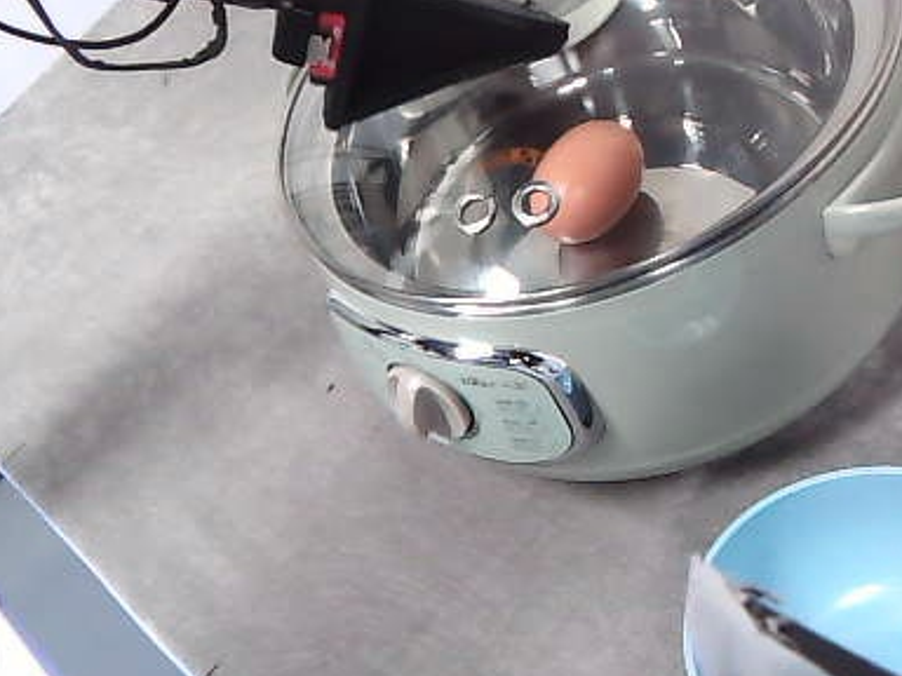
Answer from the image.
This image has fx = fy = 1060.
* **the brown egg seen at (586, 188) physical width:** 4.2 centimetres
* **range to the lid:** 44.9 centimetres
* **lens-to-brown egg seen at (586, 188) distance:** 43.9 centimetres
